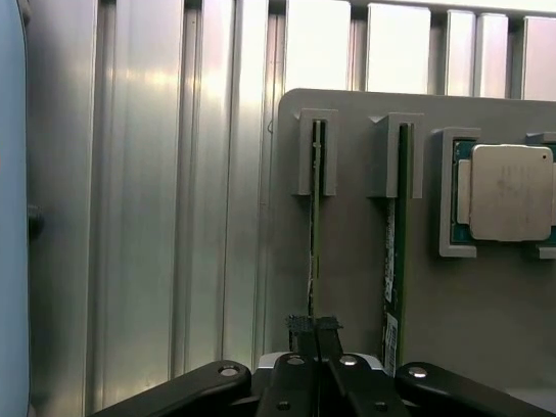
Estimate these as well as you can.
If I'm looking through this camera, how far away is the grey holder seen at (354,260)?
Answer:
The distance from the camera to the grey holder seen at (354,260) is 18.8 cm.
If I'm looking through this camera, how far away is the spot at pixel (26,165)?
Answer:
The distance from the camera to the spot at pixel (26,165) is 16.3 cm.
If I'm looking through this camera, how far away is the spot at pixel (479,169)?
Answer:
The distance from the camera to the spot at pixel (479,169) is 17.5 cm.
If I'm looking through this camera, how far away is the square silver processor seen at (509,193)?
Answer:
The distance from the camera to the square silver processor seen at (509,193) is 17.5 cm.
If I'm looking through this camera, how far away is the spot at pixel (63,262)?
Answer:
The distance from the camera to the spot at pixel (63,262) is 19.2 cm.
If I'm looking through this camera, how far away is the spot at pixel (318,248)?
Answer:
The distance from the camera to the spot at pixel (318,248) is 18.3 cm.
